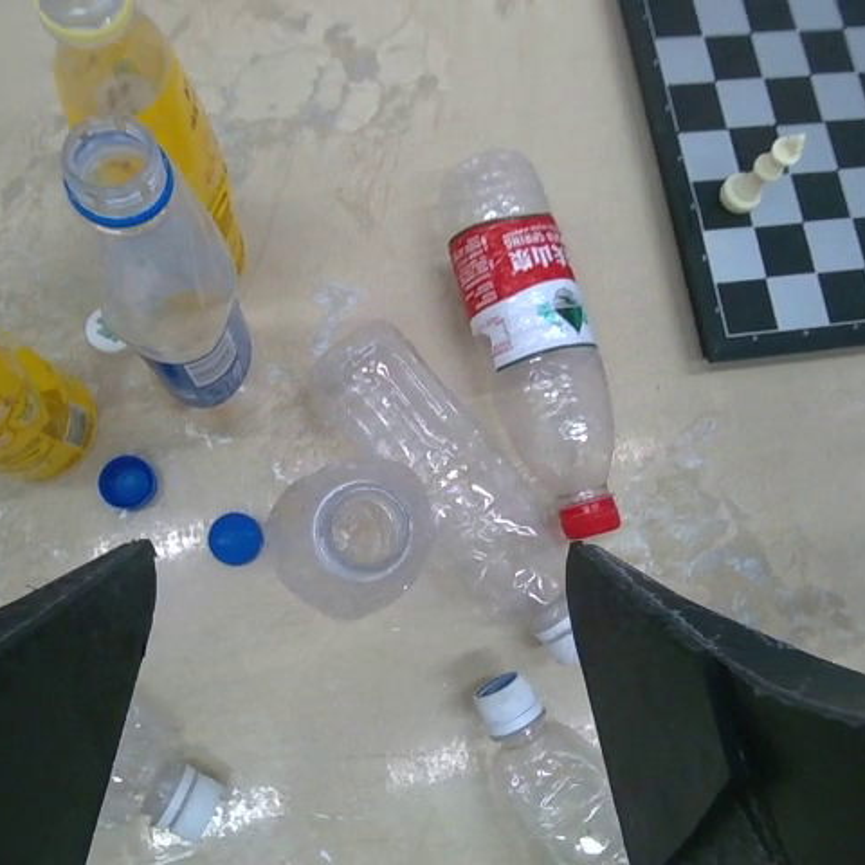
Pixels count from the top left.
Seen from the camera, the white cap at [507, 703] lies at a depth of 35.4 cm.
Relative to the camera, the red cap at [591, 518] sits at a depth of 38.1 cm.
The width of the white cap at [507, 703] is 3.0 cm.
